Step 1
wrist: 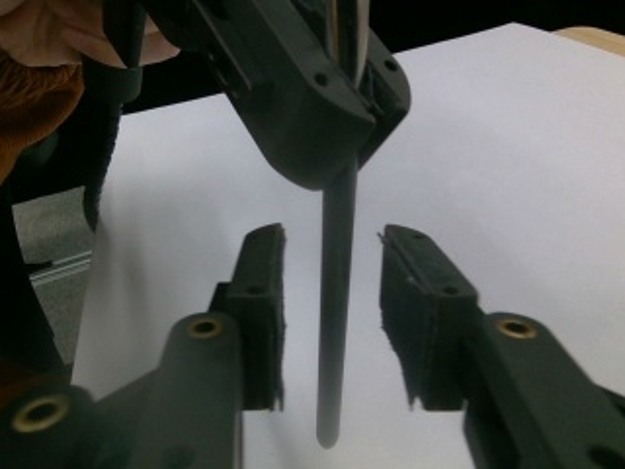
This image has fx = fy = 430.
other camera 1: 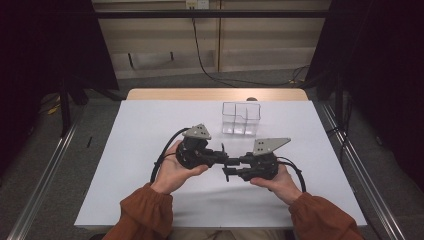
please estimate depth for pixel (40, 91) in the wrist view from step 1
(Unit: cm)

21.1 centimetres.

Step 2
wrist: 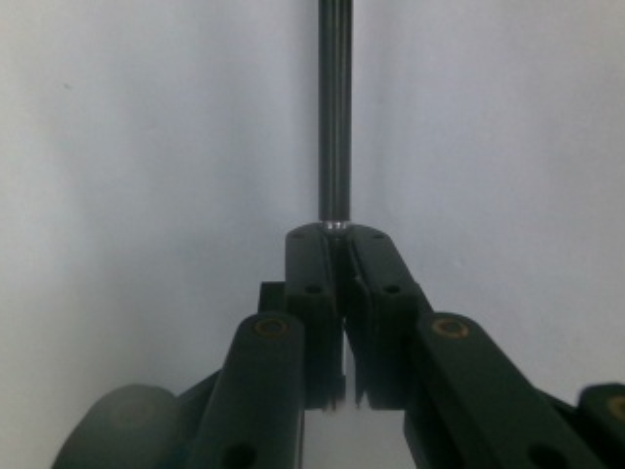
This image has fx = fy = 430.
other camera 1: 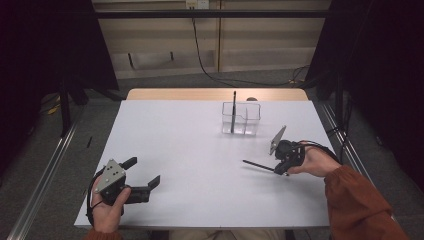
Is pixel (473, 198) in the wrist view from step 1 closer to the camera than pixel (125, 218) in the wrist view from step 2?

No.

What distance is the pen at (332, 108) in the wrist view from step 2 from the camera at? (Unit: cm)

9.2 centimetres.

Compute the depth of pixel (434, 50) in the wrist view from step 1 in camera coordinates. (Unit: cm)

49.4 centimetres.

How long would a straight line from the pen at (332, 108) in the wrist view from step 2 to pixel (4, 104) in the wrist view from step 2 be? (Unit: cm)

9.6 centimetres.

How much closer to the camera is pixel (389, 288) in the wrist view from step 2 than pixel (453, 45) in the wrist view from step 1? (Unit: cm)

42.1 centimetres.

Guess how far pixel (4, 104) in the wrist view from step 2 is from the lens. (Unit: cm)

11.6 centimetres.

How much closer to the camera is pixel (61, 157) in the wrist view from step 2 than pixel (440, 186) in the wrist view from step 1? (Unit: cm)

18.3 centimetres.

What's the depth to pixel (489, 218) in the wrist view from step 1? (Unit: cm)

27.1 centimetres.

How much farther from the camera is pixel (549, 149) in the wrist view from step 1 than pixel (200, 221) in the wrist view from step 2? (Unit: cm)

19.9 centimetres.

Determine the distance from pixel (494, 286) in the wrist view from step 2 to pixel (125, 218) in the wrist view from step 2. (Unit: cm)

10.6 centimetres.

